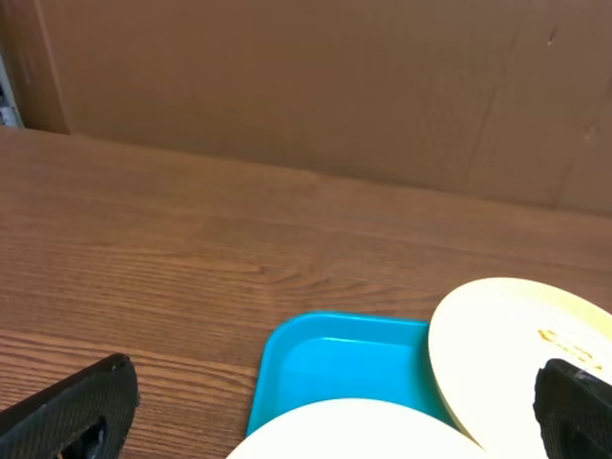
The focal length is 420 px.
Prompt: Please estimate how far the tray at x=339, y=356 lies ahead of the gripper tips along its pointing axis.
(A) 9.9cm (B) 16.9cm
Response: B

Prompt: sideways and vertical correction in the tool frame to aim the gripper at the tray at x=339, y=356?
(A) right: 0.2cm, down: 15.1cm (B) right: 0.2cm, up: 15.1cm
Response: A

